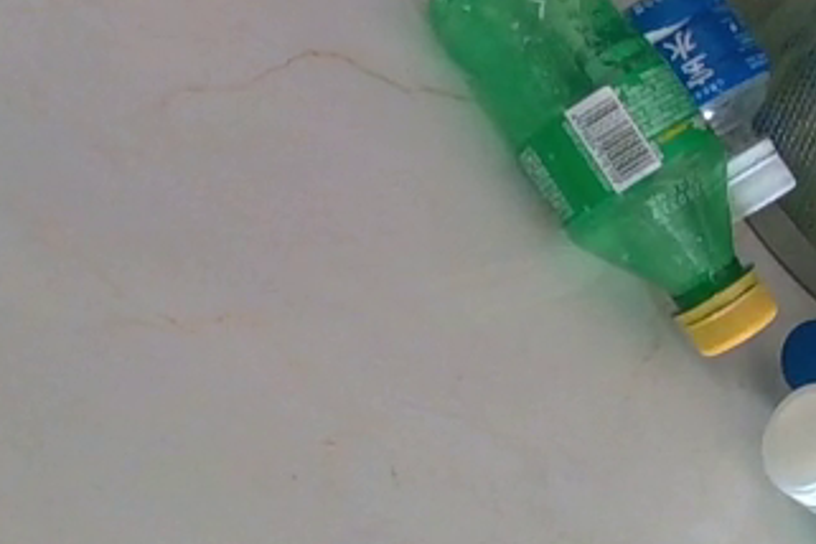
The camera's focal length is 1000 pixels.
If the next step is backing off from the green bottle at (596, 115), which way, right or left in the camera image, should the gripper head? left
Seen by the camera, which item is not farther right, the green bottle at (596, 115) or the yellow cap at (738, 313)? the green bottle
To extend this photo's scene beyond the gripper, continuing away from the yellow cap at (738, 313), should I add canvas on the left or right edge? left
